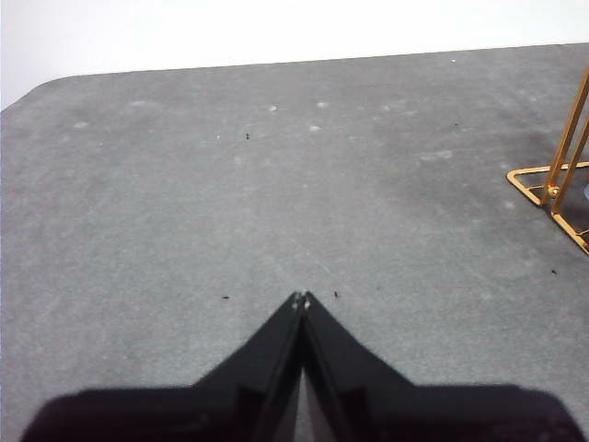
Depth estimate for pixel (319, 198), please.
A. 1.022 m
B. 0.361 m
C. 0.607 m
-> B. 0.361 m
Are the camera and pixel (340, 310) separated by more than 0.46 m?
A. No
B. Yes
-> A. No
What's the depth of pixel (190, 352) in this frame?
A. 0.240 m
B. 0.455 m
C. 0.067 m
D. 0.127 m
-> A. 0.240 m
how far between pixel (190, 352) and pixel (319, 198)
A. 0.100 m
B. 0.057 m
C. 0.173 m
-> C. 0.173 m
How far is pixel (411, 300) from where the picture was taken?
A. 0.494 m
B. 0.264 m
-> B. 0.264 m
What is the true 3D distance from pixel (204, 97) to pixel (260, 168)?
A. 0.109 m
B. 0.219 m
-> B. 0.219 m
Between pixel (260, 168) and pixel (204, 97), which is at greater depth?
A. pixel (204, 97)
B. pixel (260, 168)
-> A. pixel (204, 97)
